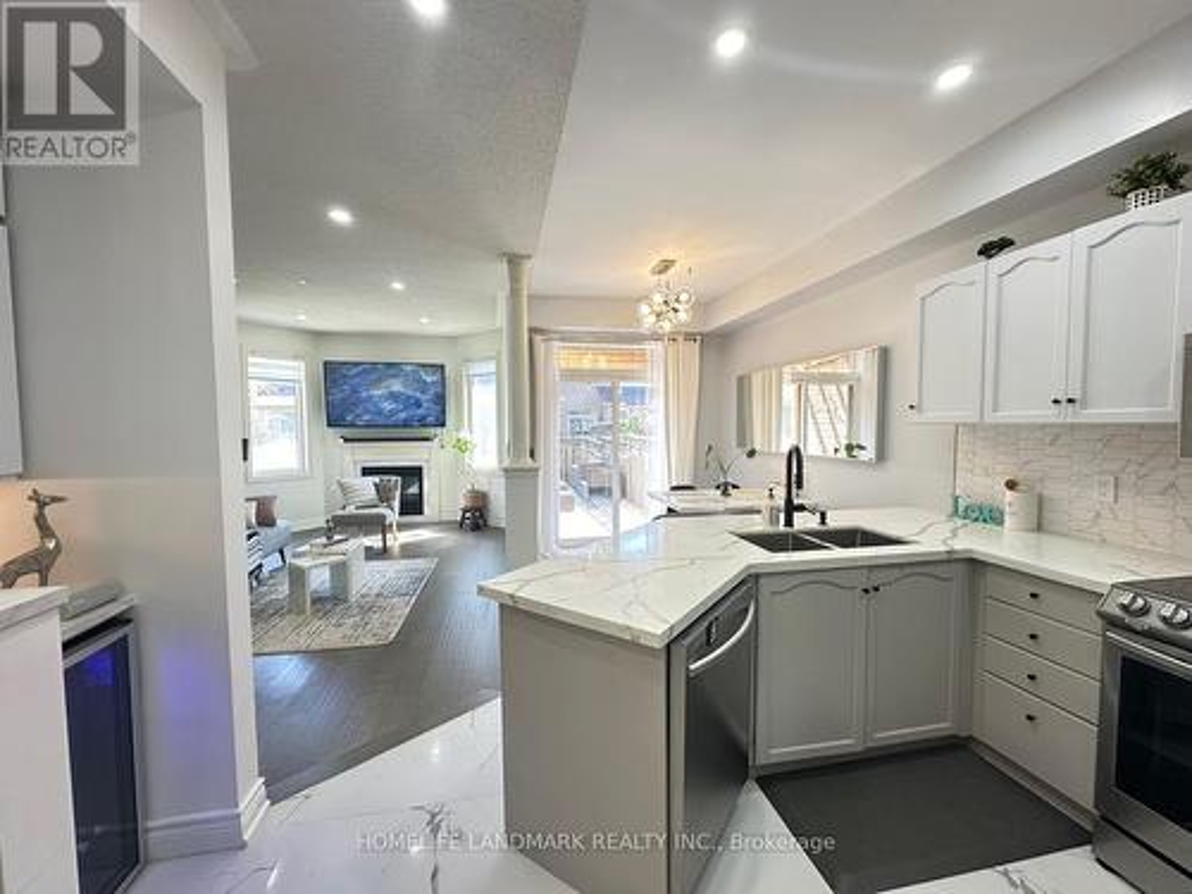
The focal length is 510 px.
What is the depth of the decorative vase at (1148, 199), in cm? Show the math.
Edges: (1124, 203), (1172, 190)
Actual size ≈ 17.4 cm
Apparent size = √((1172 − 1124)² + (203 − 190)²) = 50 px
Depth = focal length × actual size ÷ apparent size = 510 × 17.4 ÷ 50 = 177.5 cm
